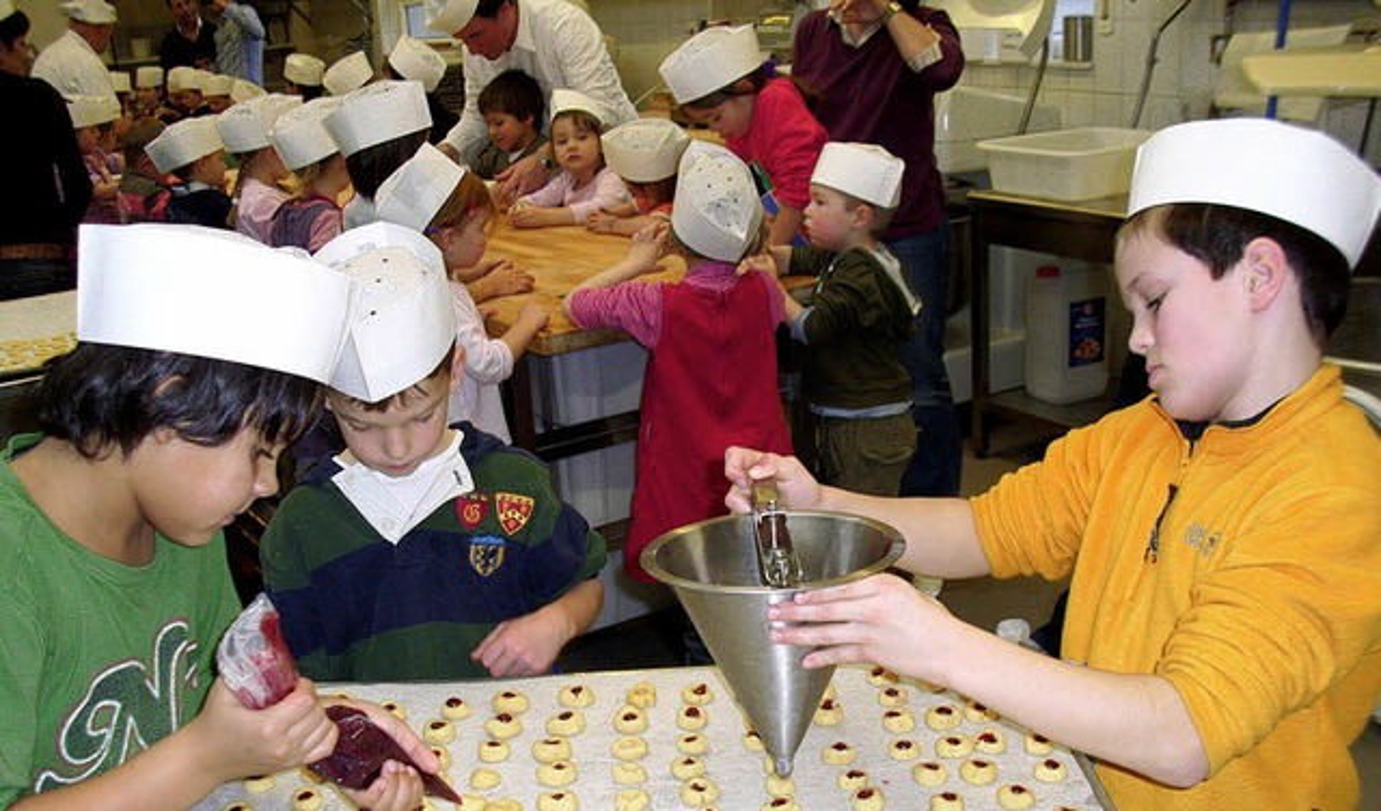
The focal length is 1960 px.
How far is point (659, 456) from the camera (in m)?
3.655
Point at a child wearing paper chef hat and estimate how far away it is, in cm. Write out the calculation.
Location: (693, 344)
Endpoints: (650, 576), (710, 145)
Apparent span = √((710 − 650)² + (576 − 145)²) = 435 px
Actual span ≈ 80.6 cm
Depth = focal length × actual span ÷ apparent span = 1960 × 80.6 ÷ 435 = 363.2 cm
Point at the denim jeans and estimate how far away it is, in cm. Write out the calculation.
Location: (931, 367)
Endpoints: (924, 234), (935, 495)
Apparent span = √((935 − 924)² + (495 − 234)²) = 261 px
Actual span ≈ 57.0 cm
Depth = focal length × actual span ÷ apparent span = 1960 × 57.0 ÷ 261 = 428.0 cm
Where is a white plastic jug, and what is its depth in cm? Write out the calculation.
Location: (1067, 333)
Endpoints: (1064, 402), (1071, 262)
Apparent span = √((1071 − 1064)² + (402 − 262)²) = 140 px
Actual span ≈ 35.3 cm
Depth = focal length × actual span ÷ apparent span = 1960 × 35.3 ÷ 140 = 494.2 cm
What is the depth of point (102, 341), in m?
2.353
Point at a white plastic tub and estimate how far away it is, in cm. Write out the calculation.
Location: (1064, 162)
Endpoints: (989, 167), (1136, 156)
Apparent span = √((1136 − 989)² + (167 − 156)²) = 147 px
Actual span ≈ 33.7 cm
Depth = focal length × actual span ÷ apparent span = 1960 × 33.7 ÷ 147 = 449.3 cm
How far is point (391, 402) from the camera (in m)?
2.736
